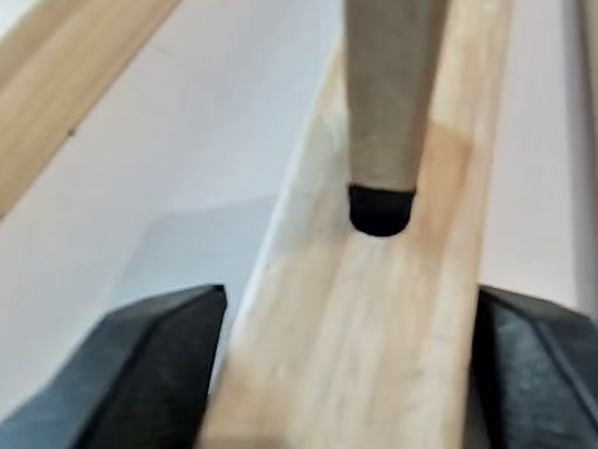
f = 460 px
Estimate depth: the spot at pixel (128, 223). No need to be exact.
~11 centimeters

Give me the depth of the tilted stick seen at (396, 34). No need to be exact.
~5 centimeters

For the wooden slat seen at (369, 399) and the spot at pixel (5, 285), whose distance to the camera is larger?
The spot at pixel (5, 285)

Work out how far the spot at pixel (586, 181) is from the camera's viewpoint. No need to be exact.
~11 centimeters

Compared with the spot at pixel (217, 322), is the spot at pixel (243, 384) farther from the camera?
No

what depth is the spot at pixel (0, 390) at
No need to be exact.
~9 centimeters

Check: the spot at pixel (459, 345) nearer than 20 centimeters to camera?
Yes

